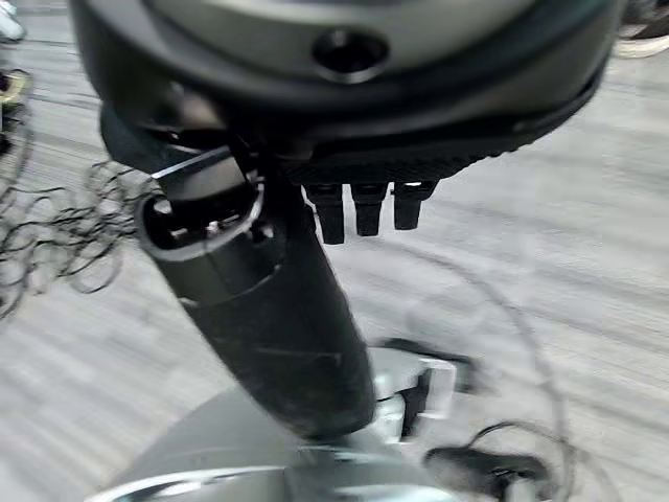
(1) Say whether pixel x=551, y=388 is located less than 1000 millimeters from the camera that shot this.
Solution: Yes
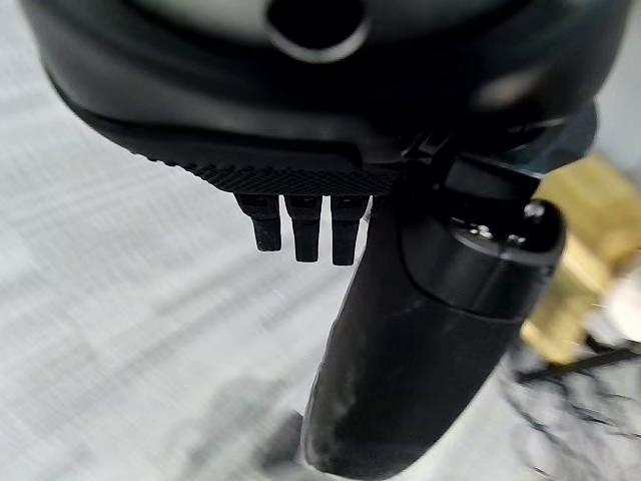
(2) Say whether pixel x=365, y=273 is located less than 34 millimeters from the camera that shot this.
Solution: No
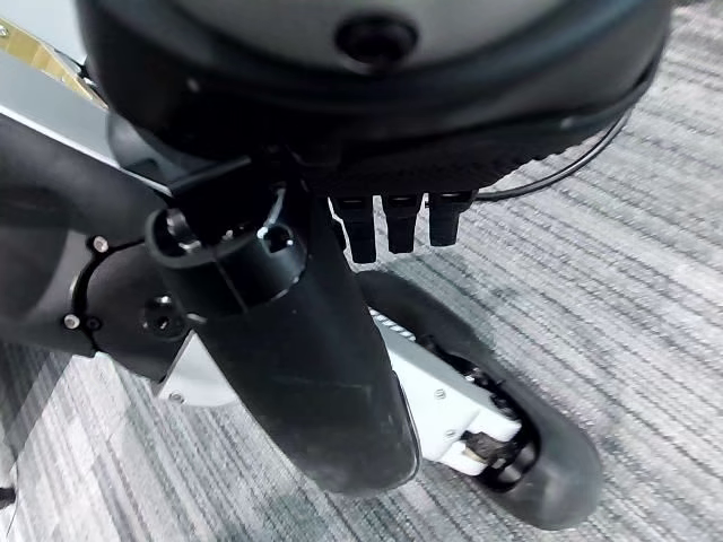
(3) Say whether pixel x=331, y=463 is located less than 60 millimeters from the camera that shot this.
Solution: No
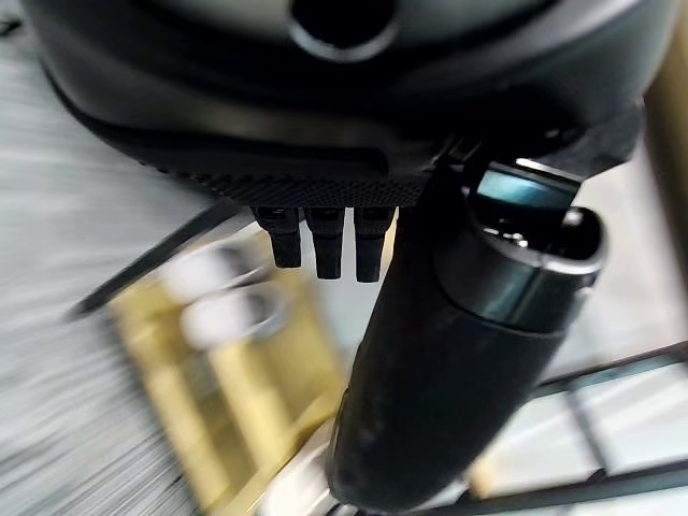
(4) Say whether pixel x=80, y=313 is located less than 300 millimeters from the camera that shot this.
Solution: No
